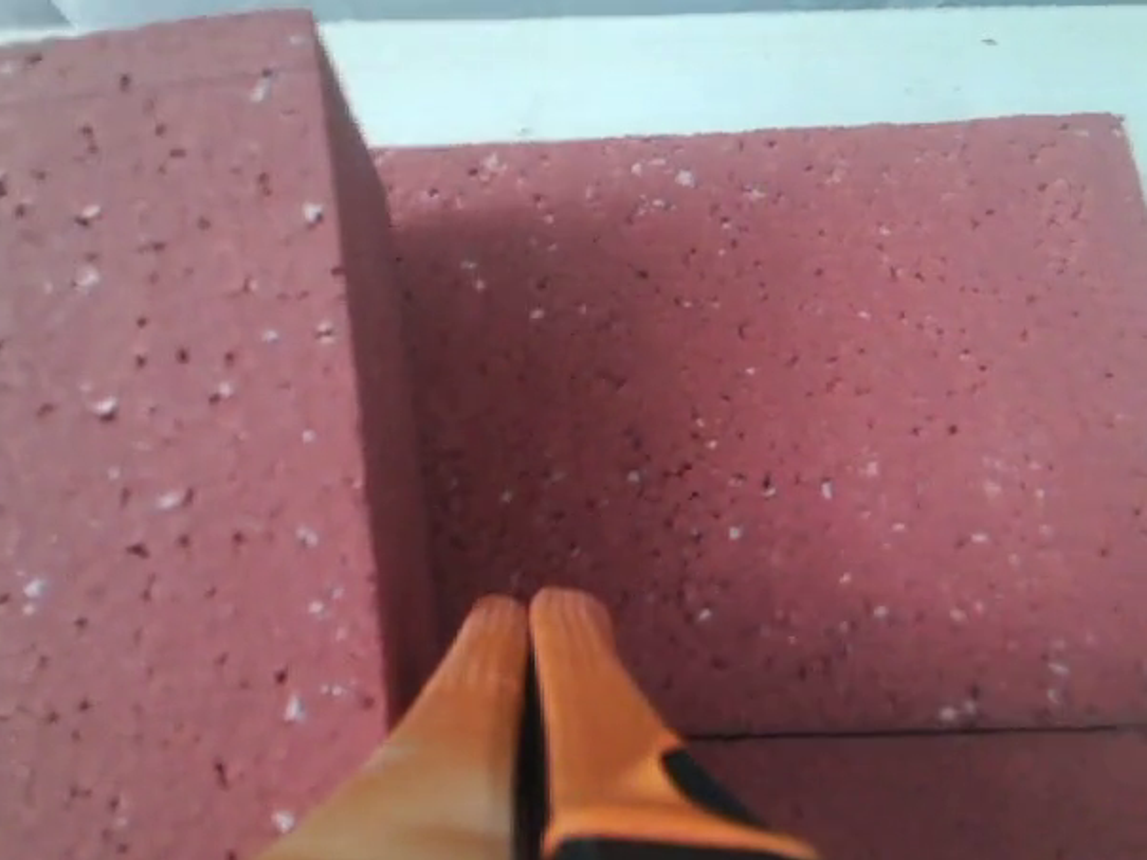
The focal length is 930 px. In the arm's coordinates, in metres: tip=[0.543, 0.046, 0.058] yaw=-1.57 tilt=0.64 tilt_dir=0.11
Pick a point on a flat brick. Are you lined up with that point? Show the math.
Flat brick: pixel (749, 379)
Spot straight below the gripper: (545, 666)
Offset right in the picture ≈ 0.036 m
Offset up in the picture ≈ 0.050 m
Picture right, in the arm's axes = (cos(yaw), sin(yaw)) = (cos(-1.57), sin(-1.57)) = (0.001, -1.000)
Picture up, in the arm's axes = (-sin(yaw), cos(yaw)) = (1.000, 0.001)
Move = offset right × picture right + offset up × picture up = 0.036 × (0.001, -1.000) + 0.050 × (1.000, 0.001) = (0.050, -0.036) m
Target = tip + move = (0.543, 0.046) + (0.050, -0.036) = (0.593, 0.010) m
Distance to move = √(0.050² + (-0.036)²) = 0.062 m
Lined up (within 0.02 m)? 0.062 ≥ 0.02, so no
